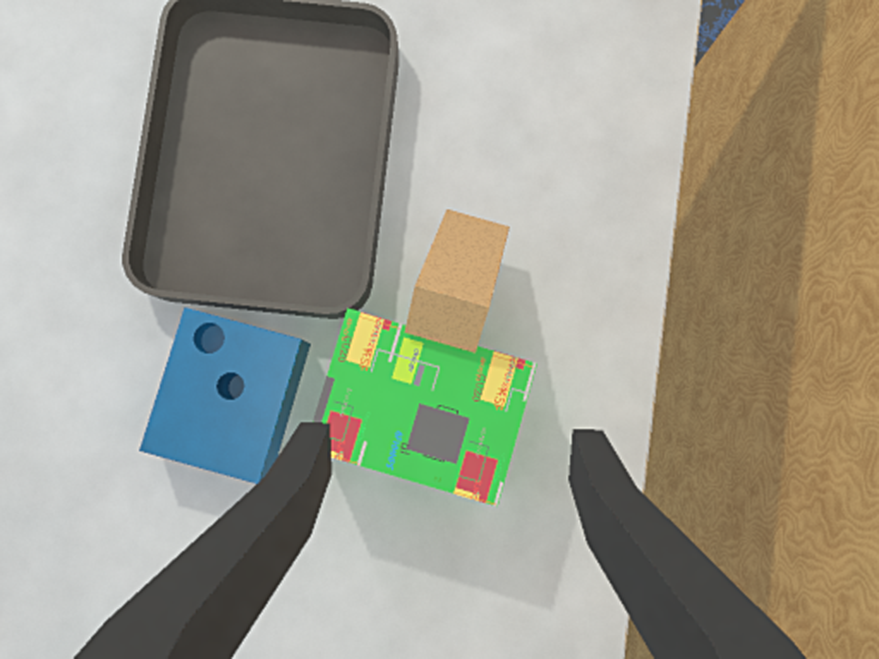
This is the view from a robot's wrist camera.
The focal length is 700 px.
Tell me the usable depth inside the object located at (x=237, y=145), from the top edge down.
24 mm

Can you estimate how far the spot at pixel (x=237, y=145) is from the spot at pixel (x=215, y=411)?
197 mm

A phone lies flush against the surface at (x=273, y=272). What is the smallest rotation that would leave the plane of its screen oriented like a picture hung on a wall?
90 degrees

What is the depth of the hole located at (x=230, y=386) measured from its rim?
28 mm

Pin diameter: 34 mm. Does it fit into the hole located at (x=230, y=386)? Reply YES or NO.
NO

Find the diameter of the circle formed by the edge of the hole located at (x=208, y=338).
21 mm

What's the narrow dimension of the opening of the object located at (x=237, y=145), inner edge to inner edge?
162 mm

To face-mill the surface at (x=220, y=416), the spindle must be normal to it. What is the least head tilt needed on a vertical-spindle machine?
0 degrees

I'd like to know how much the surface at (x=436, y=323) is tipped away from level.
45 degrees

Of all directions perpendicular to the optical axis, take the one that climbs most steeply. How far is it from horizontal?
6 degrees

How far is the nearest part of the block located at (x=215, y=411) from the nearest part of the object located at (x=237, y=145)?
6 mm

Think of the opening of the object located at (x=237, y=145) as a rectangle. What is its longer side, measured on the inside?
218 mm

